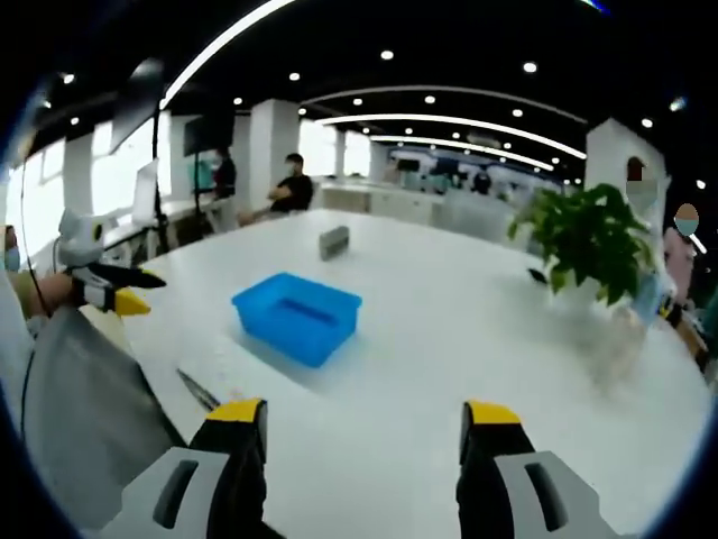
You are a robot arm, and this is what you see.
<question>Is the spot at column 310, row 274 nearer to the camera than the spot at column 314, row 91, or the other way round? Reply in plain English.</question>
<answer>The spot at column 310, row 274 sits closer.</answer>
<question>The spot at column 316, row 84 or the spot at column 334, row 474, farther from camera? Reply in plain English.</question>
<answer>My answer is the spot at column 316, row 84.</answer>
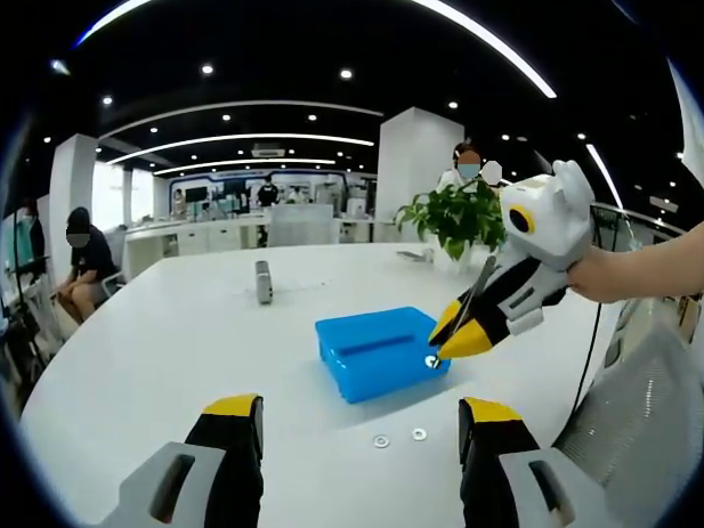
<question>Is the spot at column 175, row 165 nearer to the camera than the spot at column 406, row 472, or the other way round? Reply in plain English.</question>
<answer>The spot at column 406, row 472 sits closer.</answer>
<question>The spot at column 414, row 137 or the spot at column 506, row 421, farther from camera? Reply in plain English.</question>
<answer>My answer is the spot at column 414, row 137.</answer>
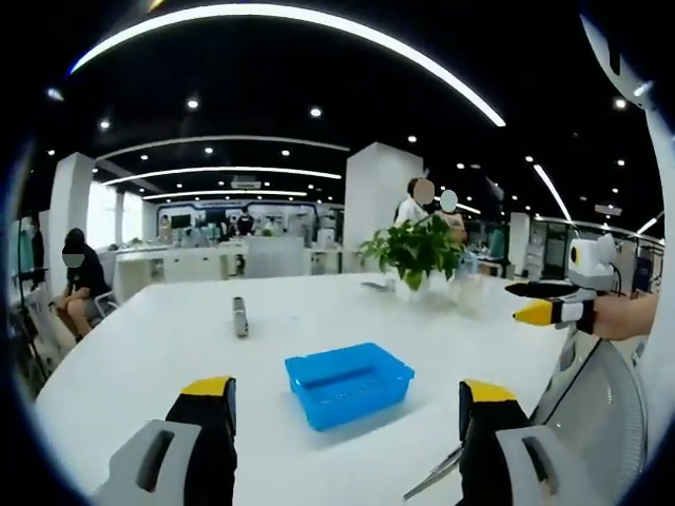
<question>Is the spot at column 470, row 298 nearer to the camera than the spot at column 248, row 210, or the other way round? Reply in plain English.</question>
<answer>The spot at column 470, row 298 sits closer.</answer>
